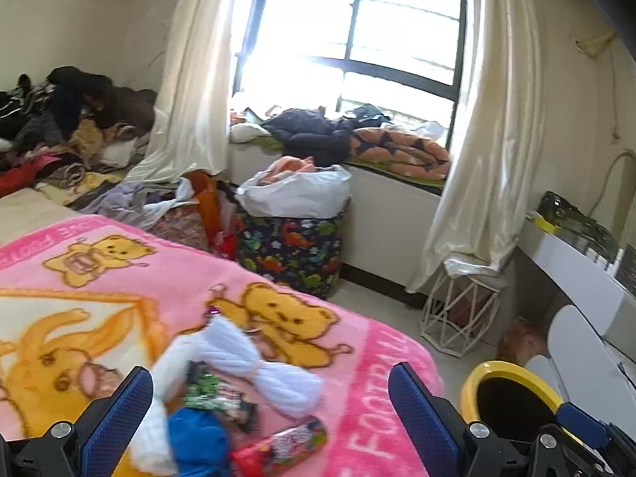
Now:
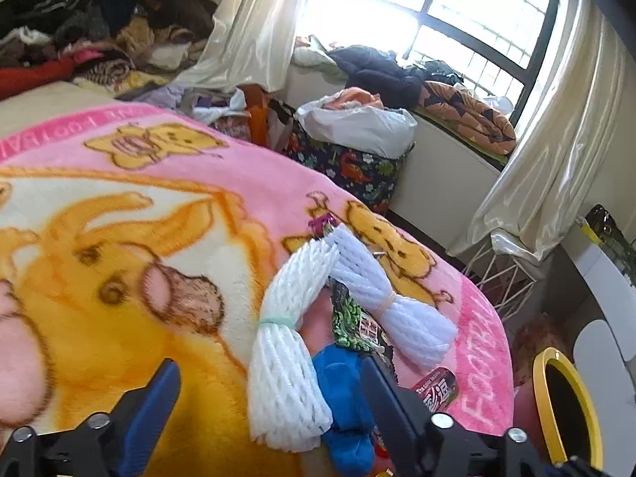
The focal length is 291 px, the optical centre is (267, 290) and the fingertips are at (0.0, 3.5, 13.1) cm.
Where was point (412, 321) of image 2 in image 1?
[273, 381]
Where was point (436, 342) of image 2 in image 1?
[298, 395]
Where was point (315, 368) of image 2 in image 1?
[169, 423]
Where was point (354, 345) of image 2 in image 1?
[200, 407]
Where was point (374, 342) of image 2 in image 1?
[231, 402]
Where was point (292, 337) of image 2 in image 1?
[155, 405]
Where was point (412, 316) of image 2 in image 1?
[274, 378]
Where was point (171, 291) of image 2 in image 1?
[97, 380]
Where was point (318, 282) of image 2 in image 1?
[178, 366]
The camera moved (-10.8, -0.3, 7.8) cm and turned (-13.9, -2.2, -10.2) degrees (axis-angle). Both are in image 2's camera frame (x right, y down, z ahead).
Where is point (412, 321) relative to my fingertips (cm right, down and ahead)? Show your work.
Match in image 1: (273, 381)
Lens distortion: too large to triangulate
Depth ≈ 21.0 cm
Right of the camera ≈ 11.6 cm
Down from the camera ≈ 2.4 cm
Offset = (right, down, depth) - fingertips = (11.6, 2.4, 21.0) - (0.0, 3.5, 13.1) = (11.6, -1.1, 7.9) cm
Between the fingers? no
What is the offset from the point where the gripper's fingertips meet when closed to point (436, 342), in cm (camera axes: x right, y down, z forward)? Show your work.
Match in image 1: (298, 395)
Lens distortion: too large to triangulate
Depth ≈ 20.1 cm
Right of the camera ≈ 13.6 cm
Down from the camera ≈ 4.1 cm
Offset = (right, down, depth) - fingertips = (13.6, 4.1, 20.1) - (0.0, 3.5, 13.1) = (13.6, 0.6, 7.0) cm
Between the fingers? no
